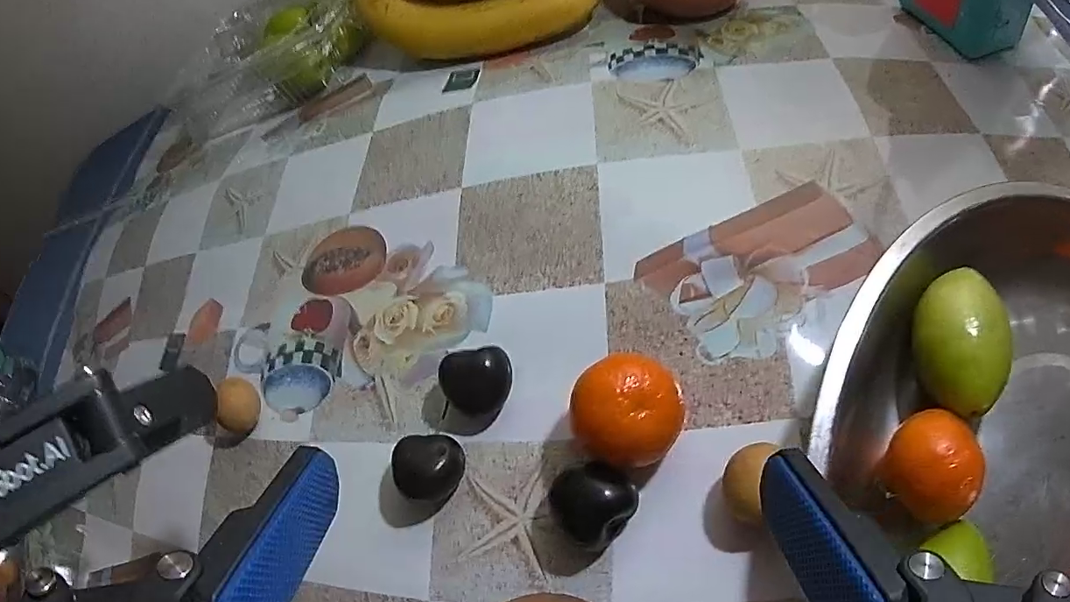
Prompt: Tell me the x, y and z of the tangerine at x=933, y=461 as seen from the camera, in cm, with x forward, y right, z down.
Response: 12.1, 11.3, 4.6

